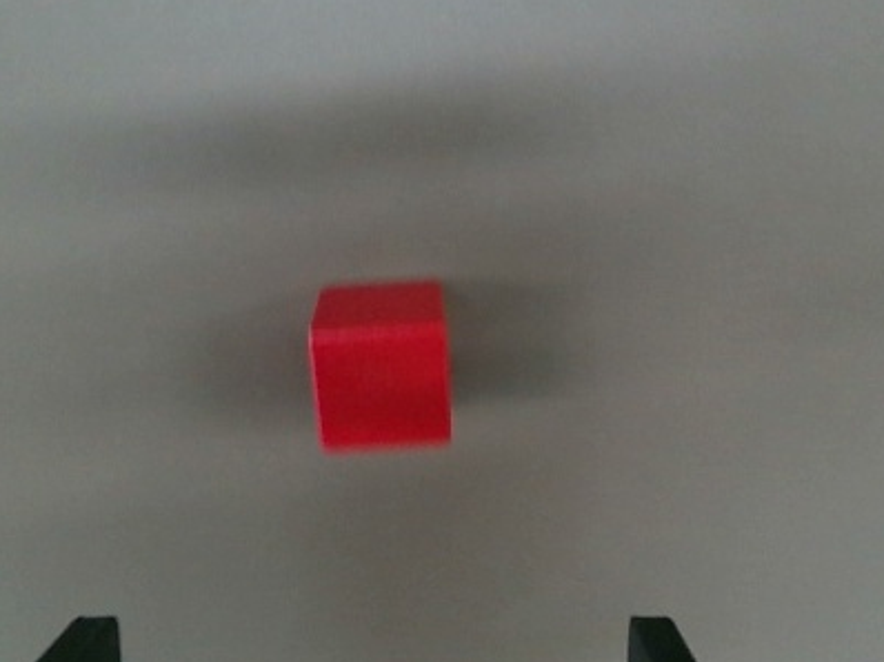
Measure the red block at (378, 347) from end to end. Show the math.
Real span ≈ 6.2 cm
Opposite edges: (375, 286), (383, 448)
Span in the image = √((383 - 375)² + (448 - 286)²) = 162 px
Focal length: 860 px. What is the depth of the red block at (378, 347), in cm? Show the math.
Distance = focal length × real span / span in the image = 860 × 6.2 / 162 = 32.9 cm
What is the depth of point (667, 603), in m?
0.406
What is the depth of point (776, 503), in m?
0.389
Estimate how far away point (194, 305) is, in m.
0.344
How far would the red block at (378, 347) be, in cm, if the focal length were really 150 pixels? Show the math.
Distance = focal length × real span / span in the image = 150 × 6.2 / 162 = 5.7 cm
